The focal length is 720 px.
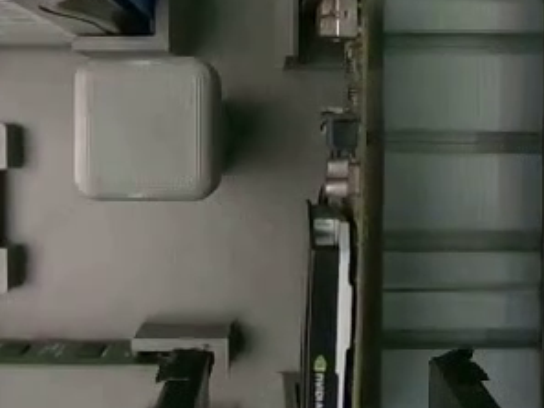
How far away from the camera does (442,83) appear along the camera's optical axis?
0.949 feet

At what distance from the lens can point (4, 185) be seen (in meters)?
0.290

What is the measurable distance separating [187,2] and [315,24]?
5.5 centimetres

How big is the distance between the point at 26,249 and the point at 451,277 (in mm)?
173

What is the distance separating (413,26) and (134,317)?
0.163 m

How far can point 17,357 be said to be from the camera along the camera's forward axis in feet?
0.891

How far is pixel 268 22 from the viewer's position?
0.929ft

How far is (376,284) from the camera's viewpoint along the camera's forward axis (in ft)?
0.966

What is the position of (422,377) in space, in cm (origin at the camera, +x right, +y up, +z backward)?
(6.2, -7.1, -30.2)

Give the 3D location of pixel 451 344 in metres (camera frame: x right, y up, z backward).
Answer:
(0.074, -0.058, -0.300)

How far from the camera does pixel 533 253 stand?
0.294 meters

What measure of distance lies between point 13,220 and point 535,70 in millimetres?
219

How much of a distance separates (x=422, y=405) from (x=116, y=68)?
0.705ft

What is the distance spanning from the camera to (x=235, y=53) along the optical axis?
0.935 ft

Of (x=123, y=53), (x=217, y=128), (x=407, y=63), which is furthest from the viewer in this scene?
(x=407, y=63)

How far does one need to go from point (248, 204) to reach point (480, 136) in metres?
0.098

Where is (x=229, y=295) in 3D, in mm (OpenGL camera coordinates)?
(-17, -37, -295)

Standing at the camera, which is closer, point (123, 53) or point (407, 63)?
point (123, 53)

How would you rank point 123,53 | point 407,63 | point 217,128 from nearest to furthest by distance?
point 217,128 → point 123,53 → point 407,63

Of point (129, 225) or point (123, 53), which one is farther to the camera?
point (129, 225)

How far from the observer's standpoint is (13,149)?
0.286 meters

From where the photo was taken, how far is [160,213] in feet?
0.958
